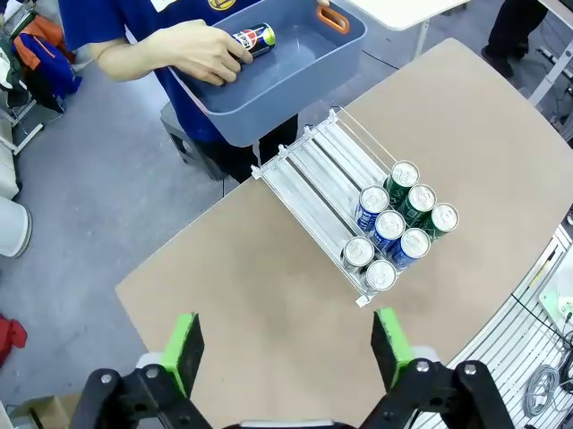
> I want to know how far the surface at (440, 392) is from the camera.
~8.6 centimetres
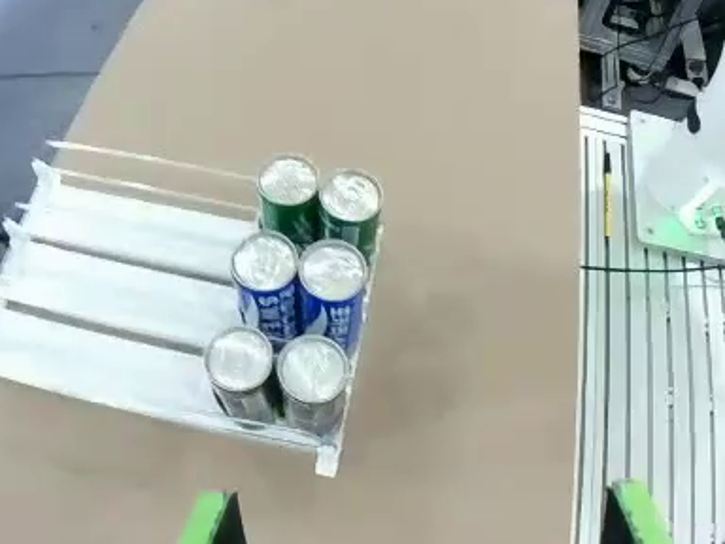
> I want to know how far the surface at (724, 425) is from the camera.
~76.4 centimetres
